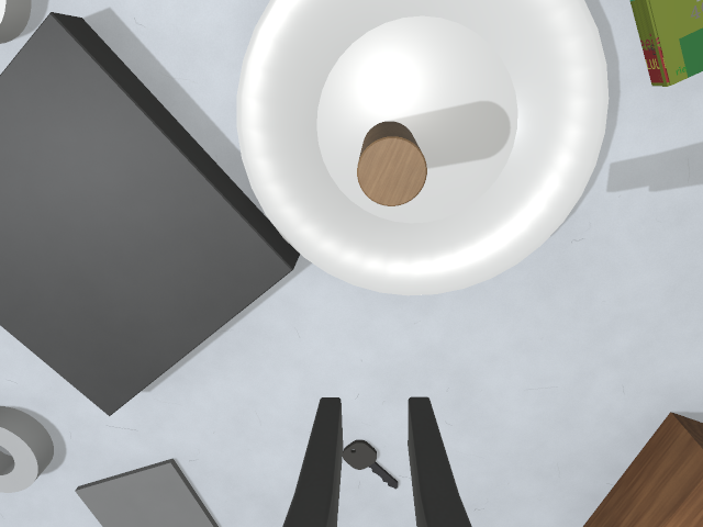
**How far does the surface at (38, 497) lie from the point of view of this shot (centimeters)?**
Around 39.9 cm.

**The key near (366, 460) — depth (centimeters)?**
Around 36.0 cm.

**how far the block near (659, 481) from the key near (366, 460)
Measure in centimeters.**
Around 20.0 cm.

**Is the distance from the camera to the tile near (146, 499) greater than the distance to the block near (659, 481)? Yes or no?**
Yes.

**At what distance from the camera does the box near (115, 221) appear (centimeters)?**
Around 27.4 cm.

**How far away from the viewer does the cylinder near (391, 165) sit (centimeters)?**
Around 20.7 cm.

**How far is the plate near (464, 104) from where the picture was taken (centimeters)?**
Around 26.3 cm.

